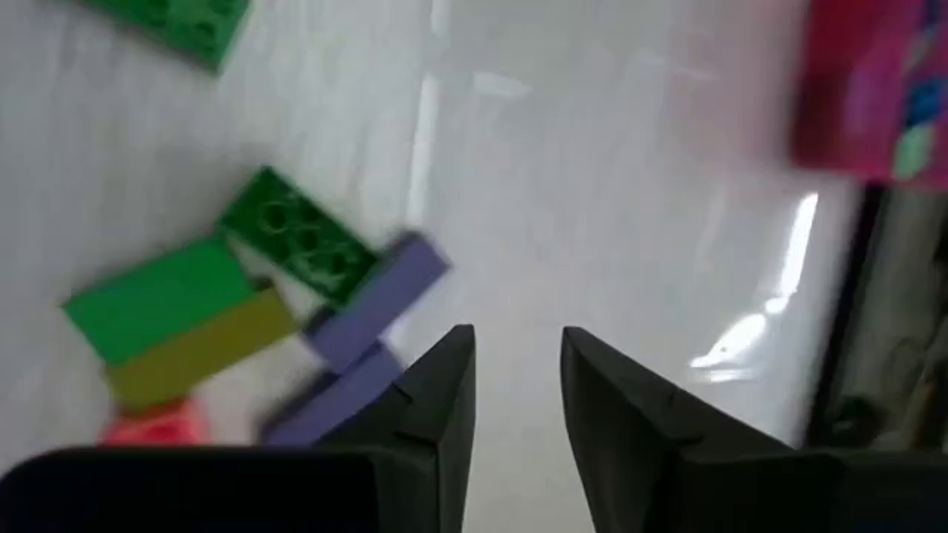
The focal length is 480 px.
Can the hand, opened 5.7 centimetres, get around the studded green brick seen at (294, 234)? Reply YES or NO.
YES
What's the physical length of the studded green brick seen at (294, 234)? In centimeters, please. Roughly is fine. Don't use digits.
Six centimetres
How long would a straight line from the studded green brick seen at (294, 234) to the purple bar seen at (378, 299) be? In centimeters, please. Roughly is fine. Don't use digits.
Five centimetres
